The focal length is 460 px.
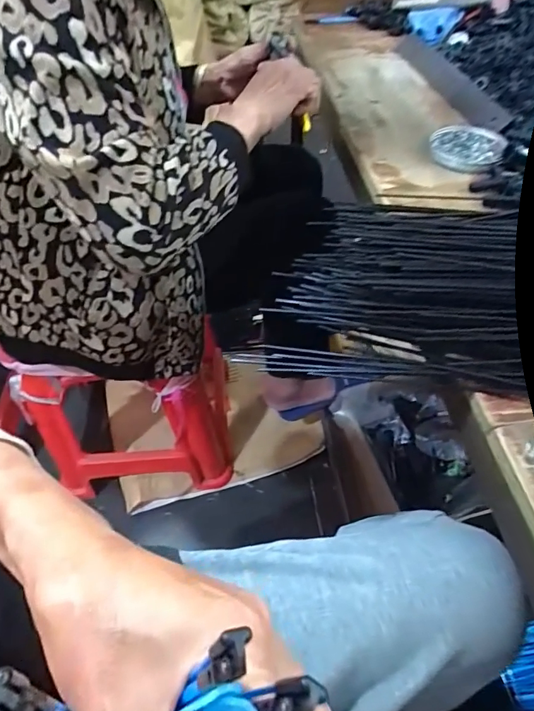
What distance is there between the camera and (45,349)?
0.673 metres

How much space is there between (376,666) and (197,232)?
0.405m

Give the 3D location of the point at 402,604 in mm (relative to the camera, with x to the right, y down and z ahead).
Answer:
(93, 172, 316)

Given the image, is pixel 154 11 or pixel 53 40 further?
pixel 154 11

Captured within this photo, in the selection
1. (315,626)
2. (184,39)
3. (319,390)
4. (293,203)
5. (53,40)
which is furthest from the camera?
(184,39)

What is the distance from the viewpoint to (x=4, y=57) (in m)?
0.370

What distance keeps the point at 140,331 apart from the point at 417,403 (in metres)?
0.609

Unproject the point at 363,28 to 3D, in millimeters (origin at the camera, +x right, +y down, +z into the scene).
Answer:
(172, -585, 822)

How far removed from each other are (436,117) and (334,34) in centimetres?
32.1

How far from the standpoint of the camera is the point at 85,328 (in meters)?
0.612

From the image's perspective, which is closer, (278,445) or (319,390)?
(319,390)

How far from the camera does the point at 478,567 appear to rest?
32.7 cm

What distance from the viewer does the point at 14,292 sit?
0.588 m

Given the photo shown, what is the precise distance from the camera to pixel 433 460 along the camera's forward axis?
2.910ft

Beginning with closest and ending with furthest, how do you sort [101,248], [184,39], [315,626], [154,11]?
[315,626] → [101,248] → [154,11] → [184,39]

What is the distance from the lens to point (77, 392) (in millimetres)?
1188

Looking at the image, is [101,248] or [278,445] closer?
[101,248]

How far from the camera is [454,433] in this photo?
912mm

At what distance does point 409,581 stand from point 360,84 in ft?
2.179

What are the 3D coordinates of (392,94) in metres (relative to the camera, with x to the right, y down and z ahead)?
(0.179, -0.372, 0.653)

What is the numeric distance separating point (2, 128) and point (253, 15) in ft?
6.079

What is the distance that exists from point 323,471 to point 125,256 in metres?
0.831

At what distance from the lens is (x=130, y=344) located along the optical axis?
2.135 ft
